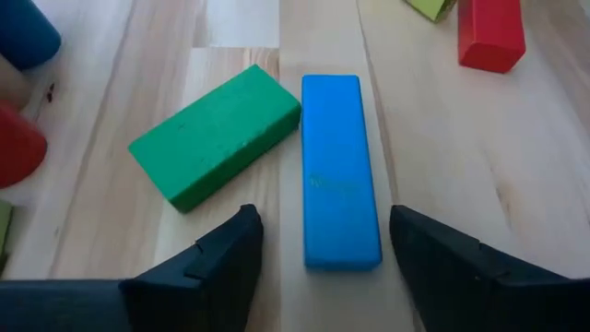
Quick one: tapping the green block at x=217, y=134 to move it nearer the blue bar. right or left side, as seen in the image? left
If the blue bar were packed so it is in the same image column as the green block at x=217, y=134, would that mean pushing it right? no
